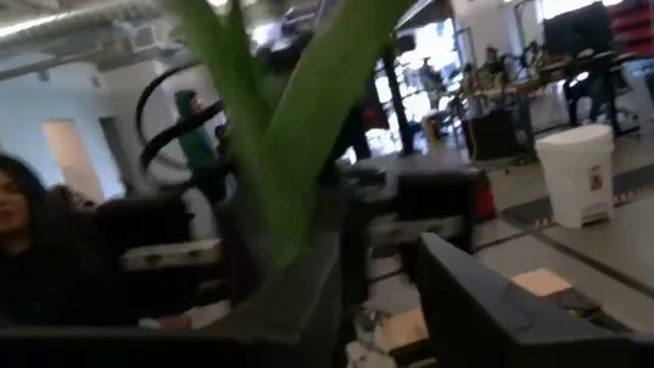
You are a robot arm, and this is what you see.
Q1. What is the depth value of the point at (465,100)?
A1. approx. 194.4 inches

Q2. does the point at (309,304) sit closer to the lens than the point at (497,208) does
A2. yep

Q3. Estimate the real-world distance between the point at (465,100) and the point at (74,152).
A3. approx. 188.8 inches

